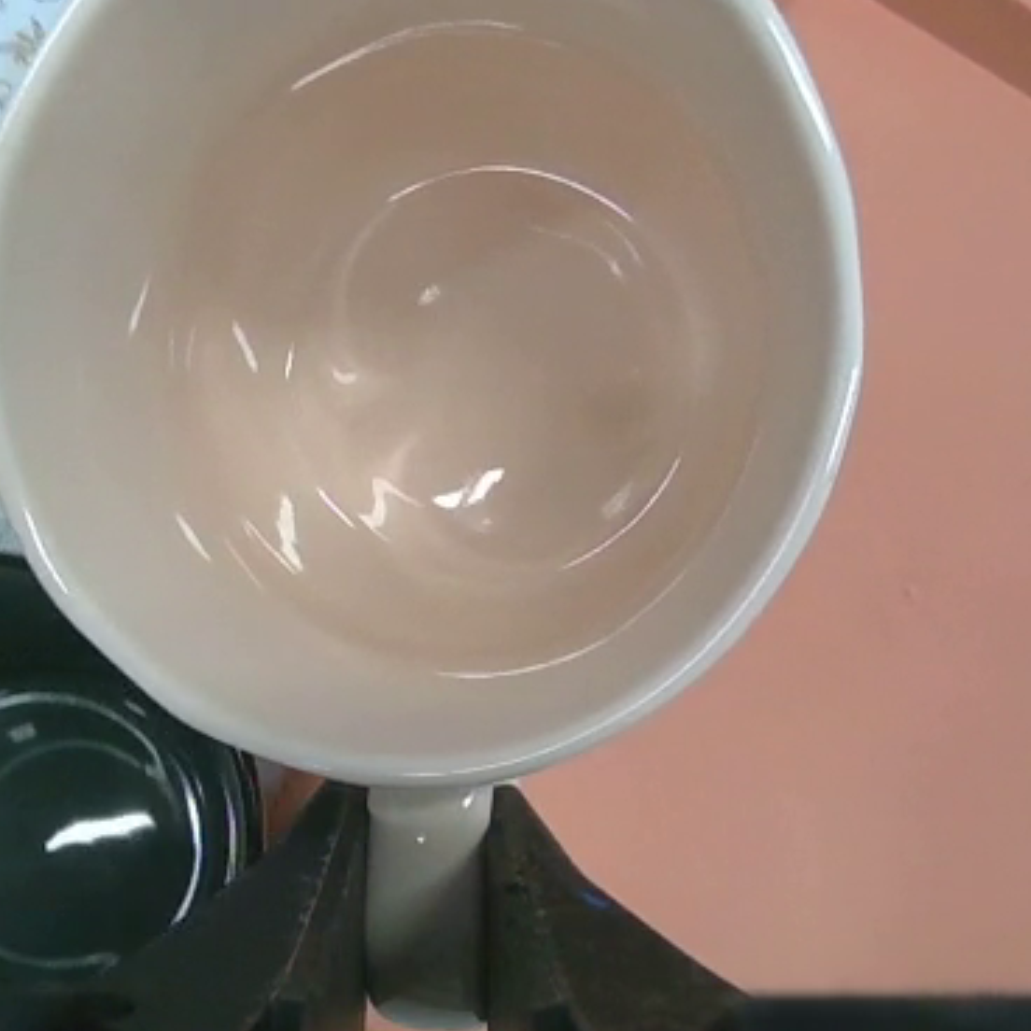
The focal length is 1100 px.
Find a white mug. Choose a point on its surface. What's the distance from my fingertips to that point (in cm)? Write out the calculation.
Where the fingertips would meet: at (427, 807), depth ≈ 14.9 cm
White mug: at (102, 144), depth ≈ 11.4 cm
Forward = object depth − fingertip depth = 11.4 − 14.9 = -3.5 cm
Right of the fingertips ≈ -3.4 cm
Down from the fingertips ≈ -7.4 cm
Straight-line distance = √(forward² + right² + down²) = √((-3.5)² + (-3.4)² + (-7.4)²) = 8.9 cm
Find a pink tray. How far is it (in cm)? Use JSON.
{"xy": [1009, 749], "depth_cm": 28.3}
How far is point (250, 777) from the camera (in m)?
0.211
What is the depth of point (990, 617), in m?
0.287
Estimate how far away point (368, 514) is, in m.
0.142
